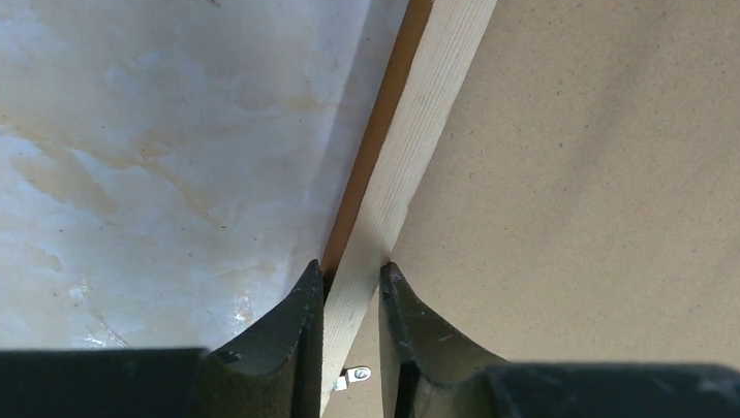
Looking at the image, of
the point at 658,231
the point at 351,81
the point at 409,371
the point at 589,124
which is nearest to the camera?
the point at 409,371

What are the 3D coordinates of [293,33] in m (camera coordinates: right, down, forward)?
(-0.021, -0.047, 0.119)

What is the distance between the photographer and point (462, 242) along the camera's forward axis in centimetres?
16.4

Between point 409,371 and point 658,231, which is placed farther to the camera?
point 658,231

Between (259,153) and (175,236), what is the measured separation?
41 millimetres

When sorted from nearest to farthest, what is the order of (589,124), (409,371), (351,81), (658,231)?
(409,371) → (351,81) → (589,124) → (658,231)

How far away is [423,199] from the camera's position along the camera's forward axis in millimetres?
153

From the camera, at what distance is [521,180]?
155 millimetres

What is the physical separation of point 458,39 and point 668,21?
66mm

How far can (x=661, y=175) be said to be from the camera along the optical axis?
16.5cm

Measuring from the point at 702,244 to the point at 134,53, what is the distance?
0.712 ft

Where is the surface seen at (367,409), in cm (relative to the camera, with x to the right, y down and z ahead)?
(-0.1, 9.0, 19.9)

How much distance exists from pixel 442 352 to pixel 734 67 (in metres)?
0.145

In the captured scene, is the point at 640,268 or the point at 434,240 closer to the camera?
the point at 434,240

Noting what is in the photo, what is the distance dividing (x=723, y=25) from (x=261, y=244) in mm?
160

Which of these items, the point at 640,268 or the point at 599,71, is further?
the point at 640,268

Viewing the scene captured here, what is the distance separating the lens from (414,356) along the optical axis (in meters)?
0.079

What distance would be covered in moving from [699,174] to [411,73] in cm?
11.9

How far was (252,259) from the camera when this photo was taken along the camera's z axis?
153mm

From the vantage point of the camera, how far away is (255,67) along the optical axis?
122mm

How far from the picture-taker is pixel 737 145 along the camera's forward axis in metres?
0.164

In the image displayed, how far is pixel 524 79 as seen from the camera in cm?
13.8

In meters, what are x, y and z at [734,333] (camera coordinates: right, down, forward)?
(0.175, 0.060, 0.218)
